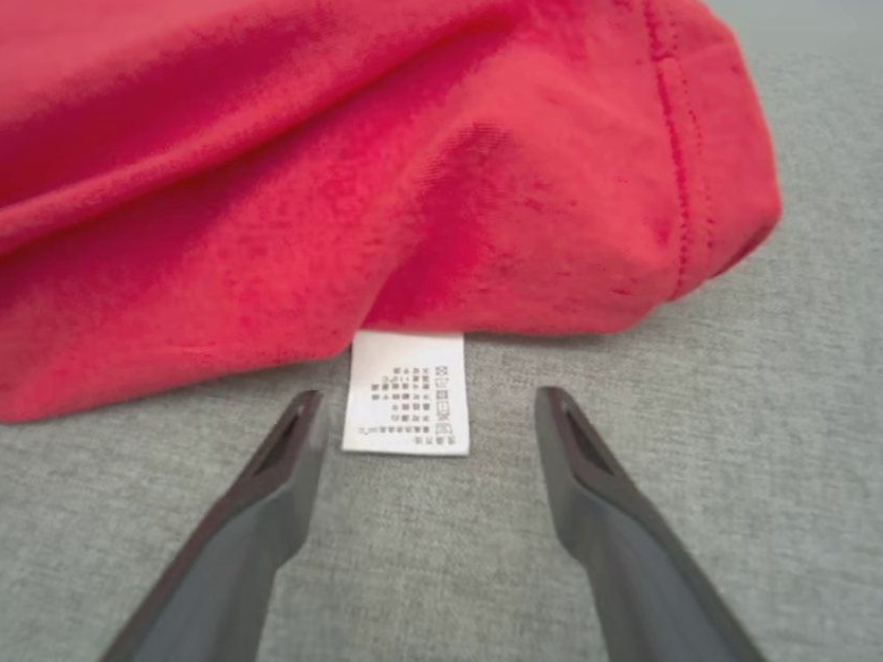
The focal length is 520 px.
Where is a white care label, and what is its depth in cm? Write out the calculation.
Pixel: (406, 393)
Edges: (348, 393), (467, 396)
Apparent span = sqrt((467 - 348)^2 + (396 - 393)^2) = 119 px
Actual span: about 2.6 cm
Distance = focal length * actual span / apparent span = 520 * 2.6 / 119 = 11.4 cm
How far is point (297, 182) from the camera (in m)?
0.11
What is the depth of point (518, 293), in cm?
11.1
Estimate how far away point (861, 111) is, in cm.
18.0
